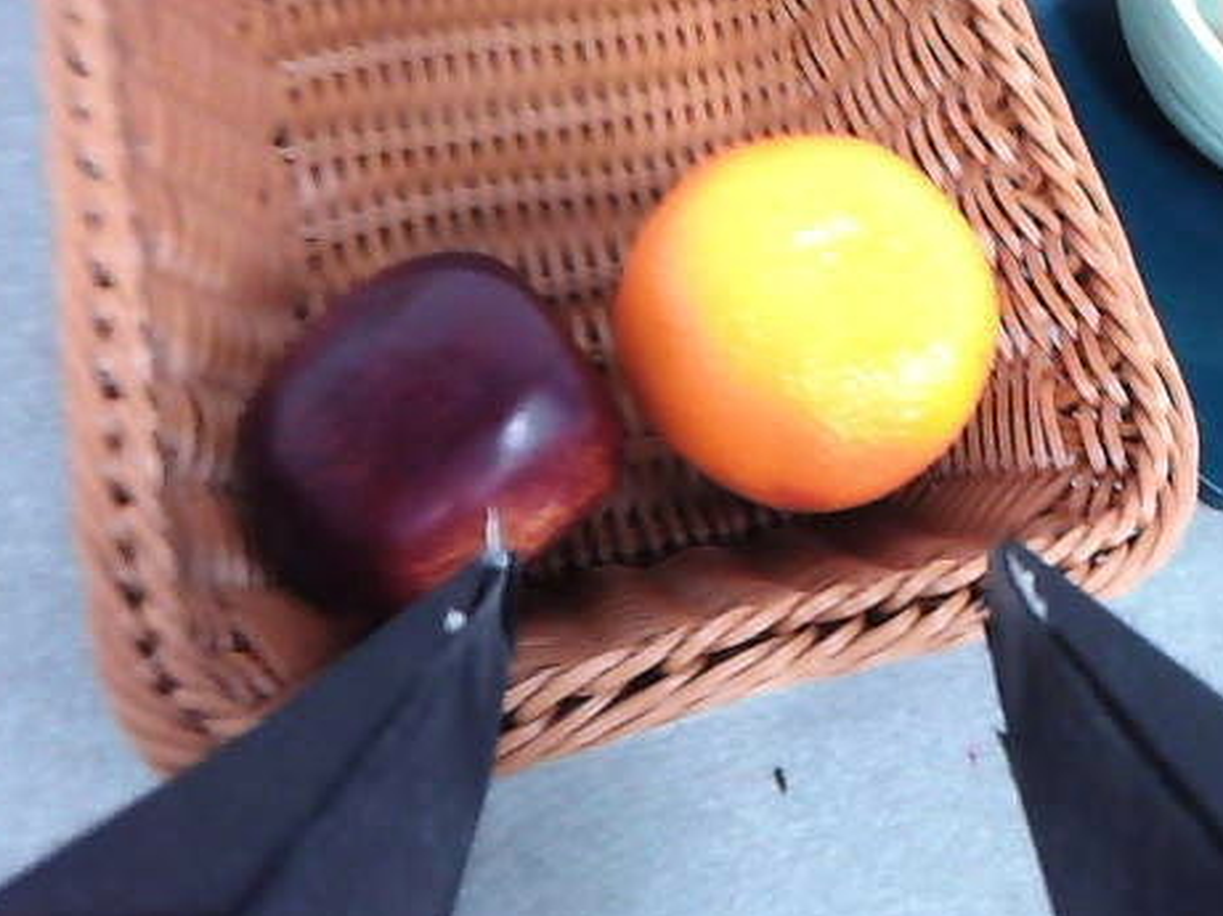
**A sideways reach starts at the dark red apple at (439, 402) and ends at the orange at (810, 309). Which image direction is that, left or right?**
Right.

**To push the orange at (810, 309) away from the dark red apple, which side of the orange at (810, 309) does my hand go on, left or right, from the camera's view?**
Left.

